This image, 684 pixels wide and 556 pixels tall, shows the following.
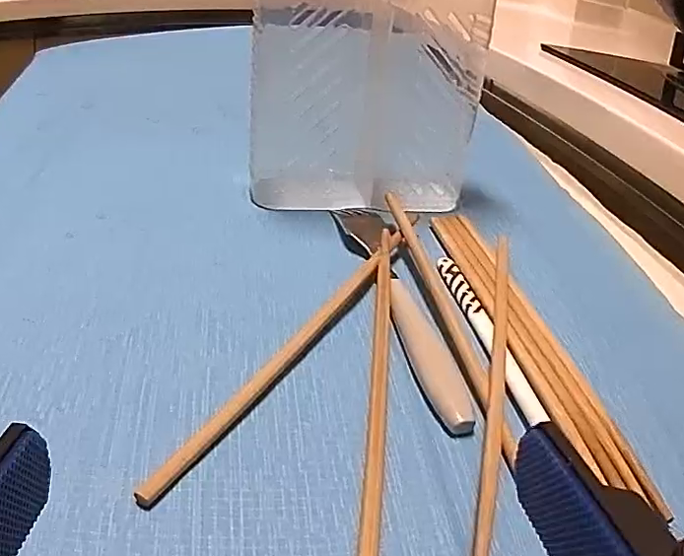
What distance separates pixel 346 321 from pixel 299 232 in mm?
90

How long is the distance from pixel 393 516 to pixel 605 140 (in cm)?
43.6

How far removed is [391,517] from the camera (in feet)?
0.659

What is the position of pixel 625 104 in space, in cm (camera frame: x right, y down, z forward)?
(28.4, -16.8, 53.9)

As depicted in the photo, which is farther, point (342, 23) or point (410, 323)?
point (342, 23)

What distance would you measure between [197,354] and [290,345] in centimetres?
4.1

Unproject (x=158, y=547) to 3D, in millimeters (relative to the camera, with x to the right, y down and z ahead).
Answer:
(-58, 89, 178)

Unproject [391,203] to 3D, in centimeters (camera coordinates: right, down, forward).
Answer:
(3.0, -4.5, 36.6)

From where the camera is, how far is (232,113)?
0.526 m

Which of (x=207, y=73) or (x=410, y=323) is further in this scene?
(x=207, y=73)

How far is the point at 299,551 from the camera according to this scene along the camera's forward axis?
185 mm

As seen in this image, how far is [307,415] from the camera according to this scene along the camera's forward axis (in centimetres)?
23.9

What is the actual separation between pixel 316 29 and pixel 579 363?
0.232m

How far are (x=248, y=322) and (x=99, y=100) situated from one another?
0.368 metres

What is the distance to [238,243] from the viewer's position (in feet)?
1.122

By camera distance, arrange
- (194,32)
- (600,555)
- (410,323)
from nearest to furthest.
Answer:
1. (600,555)
2. (410,323)
3. (194,32)

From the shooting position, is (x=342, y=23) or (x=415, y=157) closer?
(x=342, y=23)

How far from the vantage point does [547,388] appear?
0.847 feet

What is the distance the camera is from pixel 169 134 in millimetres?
474

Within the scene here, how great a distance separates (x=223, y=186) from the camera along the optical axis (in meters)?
0.404

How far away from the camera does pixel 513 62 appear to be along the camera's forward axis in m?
0.636

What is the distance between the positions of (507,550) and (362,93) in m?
0.269

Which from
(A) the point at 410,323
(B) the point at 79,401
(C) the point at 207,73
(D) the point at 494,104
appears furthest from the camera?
(D) the point at 494,104
